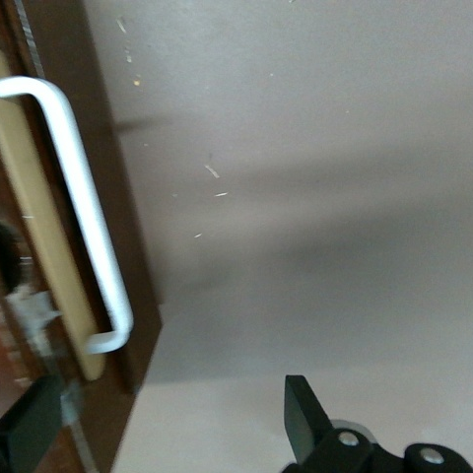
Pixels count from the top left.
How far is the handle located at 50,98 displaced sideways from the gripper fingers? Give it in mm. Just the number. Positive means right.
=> -63
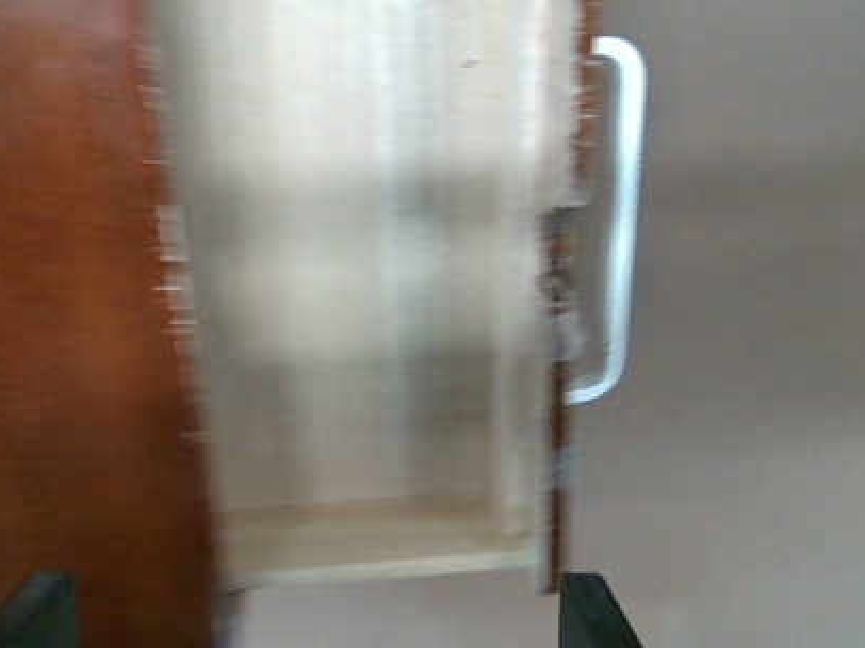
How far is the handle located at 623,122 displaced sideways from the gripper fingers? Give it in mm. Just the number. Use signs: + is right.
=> +158
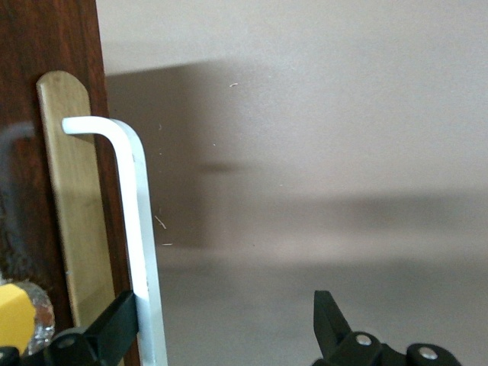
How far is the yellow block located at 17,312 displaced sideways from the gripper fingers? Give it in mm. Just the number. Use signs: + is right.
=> -86
